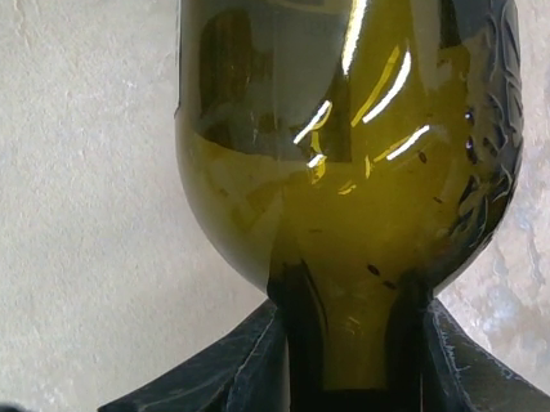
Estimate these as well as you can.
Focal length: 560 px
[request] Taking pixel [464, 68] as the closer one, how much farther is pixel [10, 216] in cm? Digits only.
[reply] 13.5
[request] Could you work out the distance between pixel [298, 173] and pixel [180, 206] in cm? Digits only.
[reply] 14.7
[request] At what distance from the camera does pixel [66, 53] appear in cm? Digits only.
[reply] 24.0
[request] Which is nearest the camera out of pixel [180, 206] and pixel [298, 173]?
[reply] pixel [298, 173]
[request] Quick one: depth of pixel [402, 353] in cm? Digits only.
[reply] 10.6
